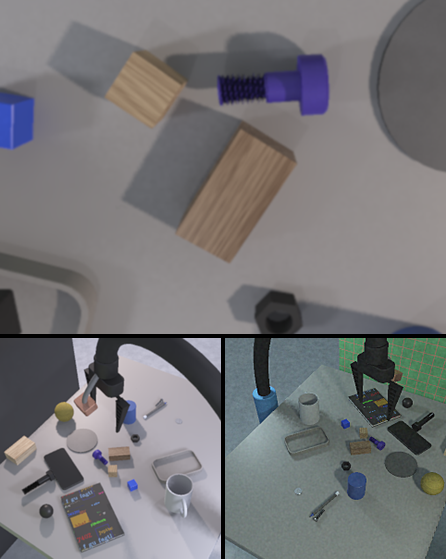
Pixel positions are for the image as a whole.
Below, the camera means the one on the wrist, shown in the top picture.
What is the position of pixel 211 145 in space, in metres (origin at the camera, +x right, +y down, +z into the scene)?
(-0.006, -0.012, 0.261)

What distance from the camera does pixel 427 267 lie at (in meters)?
0.272

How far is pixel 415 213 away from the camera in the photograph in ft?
0.864

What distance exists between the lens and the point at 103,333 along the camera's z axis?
300 mm

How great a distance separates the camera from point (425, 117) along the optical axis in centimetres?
24.3

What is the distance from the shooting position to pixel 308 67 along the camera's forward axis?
0.719 feet

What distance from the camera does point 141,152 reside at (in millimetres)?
265

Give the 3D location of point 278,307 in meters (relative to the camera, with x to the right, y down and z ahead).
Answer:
(0.033, 0.083, 0.271)

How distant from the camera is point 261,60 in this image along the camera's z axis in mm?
246

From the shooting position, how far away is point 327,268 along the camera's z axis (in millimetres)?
277

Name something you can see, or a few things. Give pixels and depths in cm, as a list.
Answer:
- block (236, 193): 24.1 cm
- nut (281, 326): 28.3 cm
- bolt (283, 86): 22.7 cm
